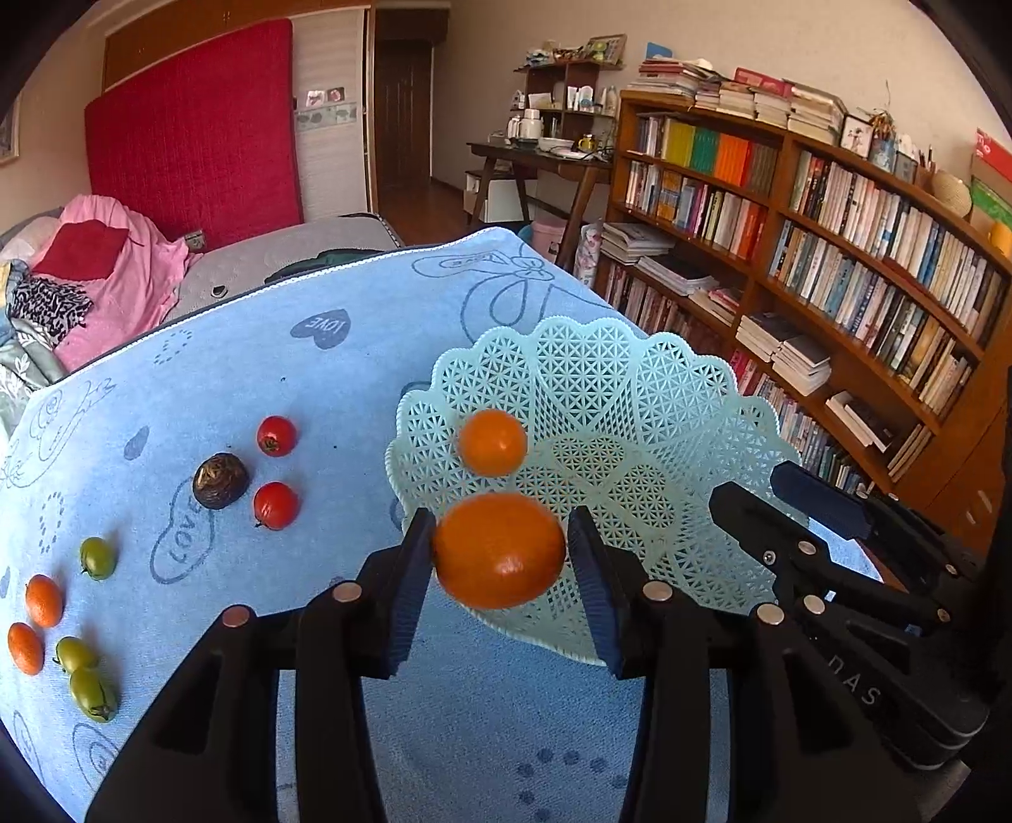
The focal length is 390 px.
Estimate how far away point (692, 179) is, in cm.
116.9
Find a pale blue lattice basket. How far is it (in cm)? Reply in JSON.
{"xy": [634, 427], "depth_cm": 25.2}
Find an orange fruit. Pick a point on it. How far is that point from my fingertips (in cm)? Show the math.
Where the fingertips would meet: pixel (501, 519), depth ≈ 13.1 cm
Orange fruit: pixel (497, 544), depth ≈ 9.5 cm
Forward = object depth - fingertip depth = 9.5 - 13.1 = -3.6 cm
Right of the fingertips ≈ -0.1 cm
Down from the fingertips ≈ -0.3 cm
Distance = √(forward² + right² + down²) = √((-3.6)² + (-0.1)² + (-0.3)²) = 3.6 cm
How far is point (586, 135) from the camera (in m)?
1.739
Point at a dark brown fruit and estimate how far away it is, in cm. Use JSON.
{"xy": [222, 478], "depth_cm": 19.5}
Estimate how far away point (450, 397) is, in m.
0.224
